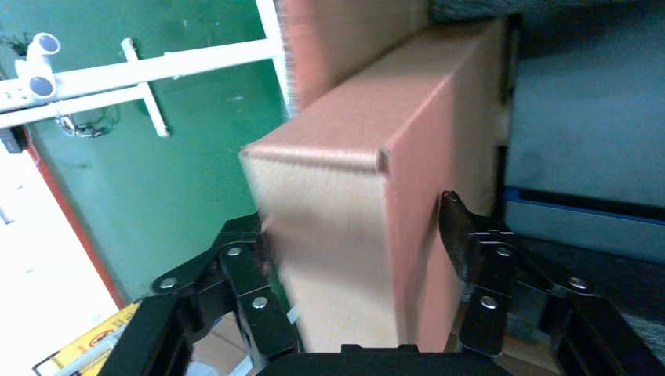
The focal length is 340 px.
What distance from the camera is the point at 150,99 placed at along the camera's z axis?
1.477 meters
